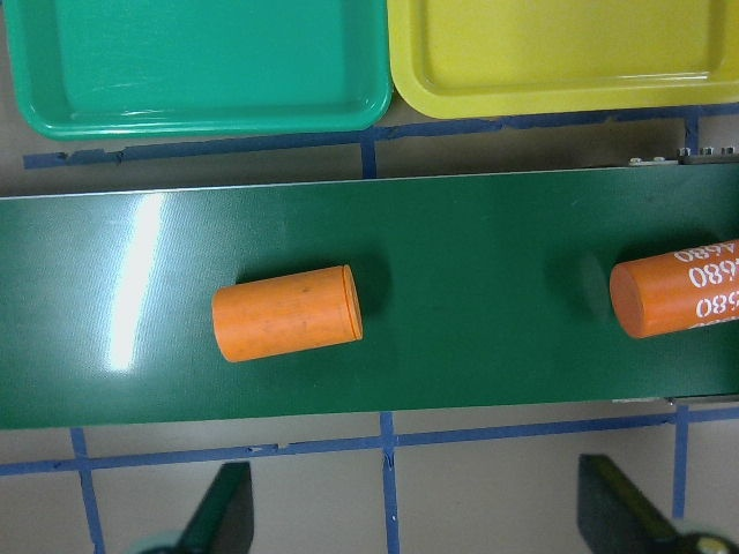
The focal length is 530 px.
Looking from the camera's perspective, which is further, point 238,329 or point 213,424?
point 213,424

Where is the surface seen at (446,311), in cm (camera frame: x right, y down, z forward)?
(4.4, 2.4, 33.8)

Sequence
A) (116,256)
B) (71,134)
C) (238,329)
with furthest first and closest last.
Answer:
(71,134) → (116,256) → (238,329)

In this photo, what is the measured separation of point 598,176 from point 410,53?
0.143m

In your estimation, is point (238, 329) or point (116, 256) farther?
point (116, 256)

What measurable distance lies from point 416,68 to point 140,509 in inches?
16.03

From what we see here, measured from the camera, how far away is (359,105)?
36.8cm

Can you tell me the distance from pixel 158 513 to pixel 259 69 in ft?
1.184

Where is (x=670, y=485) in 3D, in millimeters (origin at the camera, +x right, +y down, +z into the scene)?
(245, 177, 442)

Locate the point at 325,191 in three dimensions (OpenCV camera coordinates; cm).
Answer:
(-3.1, -5.0, 32.5)

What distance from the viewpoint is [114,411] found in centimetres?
34.7

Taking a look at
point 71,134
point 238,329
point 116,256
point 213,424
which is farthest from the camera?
point 213,424

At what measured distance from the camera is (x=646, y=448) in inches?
17.15

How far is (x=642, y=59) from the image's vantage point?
378 millimetres

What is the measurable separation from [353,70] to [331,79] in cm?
1.6

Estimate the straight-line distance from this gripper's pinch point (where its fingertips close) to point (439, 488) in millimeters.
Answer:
305

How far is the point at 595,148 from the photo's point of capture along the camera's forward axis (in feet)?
1.282

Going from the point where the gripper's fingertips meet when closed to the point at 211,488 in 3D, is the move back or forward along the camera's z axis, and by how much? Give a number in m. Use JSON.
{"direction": "back", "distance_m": 0.031}

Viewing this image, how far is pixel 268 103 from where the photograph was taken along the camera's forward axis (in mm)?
379

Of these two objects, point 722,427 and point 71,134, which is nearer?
point 71,134

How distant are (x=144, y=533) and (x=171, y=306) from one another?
9.13 inches

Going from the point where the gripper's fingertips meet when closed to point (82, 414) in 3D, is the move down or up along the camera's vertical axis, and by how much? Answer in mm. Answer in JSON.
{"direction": "down", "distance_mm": 32}

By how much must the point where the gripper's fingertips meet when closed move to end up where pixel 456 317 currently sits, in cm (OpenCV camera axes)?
(4.0, -3.2, 18.0)

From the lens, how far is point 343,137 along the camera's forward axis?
0.386 m

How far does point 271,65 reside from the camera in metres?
0.374

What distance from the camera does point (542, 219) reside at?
0.329 meters

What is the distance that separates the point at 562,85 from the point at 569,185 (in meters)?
0.089
